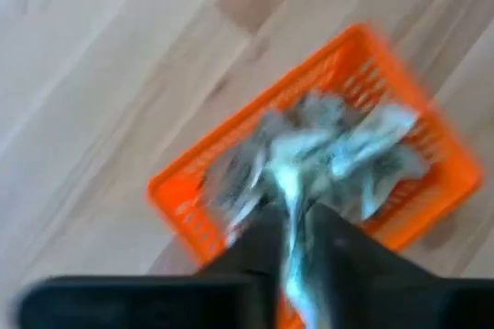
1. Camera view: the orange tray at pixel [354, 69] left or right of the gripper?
Right
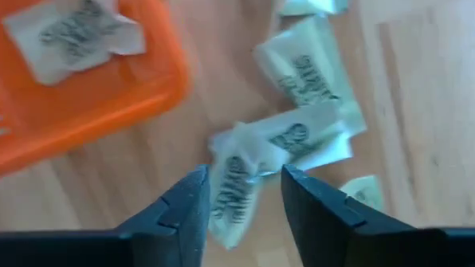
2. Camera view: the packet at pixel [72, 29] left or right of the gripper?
Left
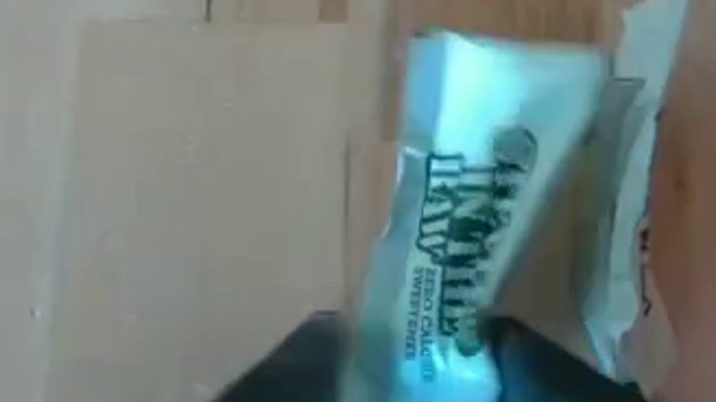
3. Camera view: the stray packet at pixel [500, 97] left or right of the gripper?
Right
